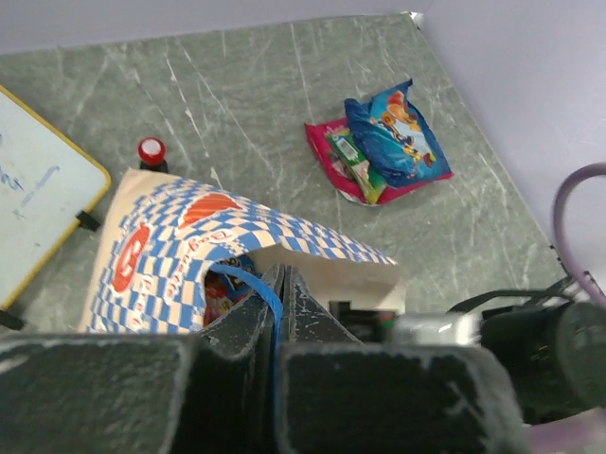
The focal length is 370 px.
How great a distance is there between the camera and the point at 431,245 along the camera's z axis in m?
0.68

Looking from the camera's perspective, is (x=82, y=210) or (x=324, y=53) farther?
(x=324, y=53)

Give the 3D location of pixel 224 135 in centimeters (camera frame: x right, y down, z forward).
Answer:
(-13.1, -15.9, 62.6)

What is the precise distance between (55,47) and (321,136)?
452mm

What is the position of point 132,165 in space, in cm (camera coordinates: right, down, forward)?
(-25.9, -9.8, 56.2)

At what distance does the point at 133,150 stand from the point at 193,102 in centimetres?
13.5

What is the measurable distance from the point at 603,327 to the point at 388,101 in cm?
51.4

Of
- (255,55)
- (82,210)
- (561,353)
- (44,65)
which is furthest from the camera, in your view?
(255,55)

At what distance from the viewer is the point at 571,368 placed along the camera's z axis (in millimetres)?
181

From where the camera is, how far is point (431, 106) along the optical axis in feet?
2.64

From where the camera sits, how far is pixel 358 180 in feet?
2.01

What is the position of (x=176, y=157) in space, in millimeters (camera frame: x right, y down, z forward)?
(-199, -115, 587)

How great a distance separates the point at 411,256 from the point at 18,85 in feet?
2.24

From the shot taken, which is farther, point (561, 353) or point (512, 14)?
point (512, 14)

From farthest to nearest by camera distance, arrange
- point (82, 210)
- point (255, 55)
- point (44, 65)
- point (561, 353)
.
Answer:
point (255, 55) > point (44, 65) > point (82, 210) > point (561, 353)

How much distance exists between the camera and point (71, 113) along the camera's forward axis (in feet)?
1.84

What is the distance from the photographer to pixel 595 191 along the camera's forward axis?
70.9 centimetres

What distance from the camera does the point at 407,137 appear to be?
0.60 m

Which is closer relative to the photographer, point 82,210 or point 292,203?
point 82,210

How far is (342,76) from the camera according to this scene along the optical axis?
75.4cm

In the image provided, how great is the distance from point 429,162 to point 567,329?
47.4cm

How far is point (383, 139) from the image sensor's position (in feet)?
1.92

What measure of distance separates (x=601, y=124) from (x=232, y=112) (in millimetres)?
666
